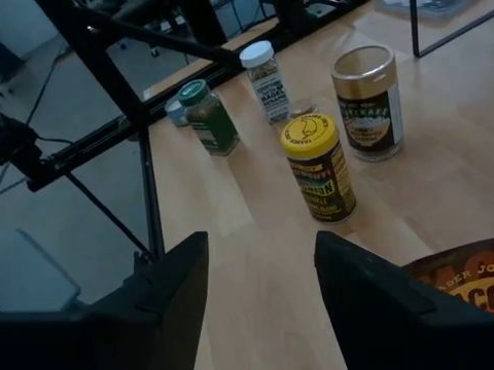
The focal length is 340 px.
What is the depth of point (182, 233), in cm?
43.3
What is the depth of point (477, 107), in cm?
36.7
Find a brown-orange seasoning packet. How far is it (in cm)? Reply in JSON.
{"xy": [489, 271], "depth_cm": 17.0}
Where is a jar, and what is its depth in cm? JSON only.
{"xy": [208, 117], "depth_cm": 45.7}
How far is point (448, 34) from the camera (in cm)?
47.3
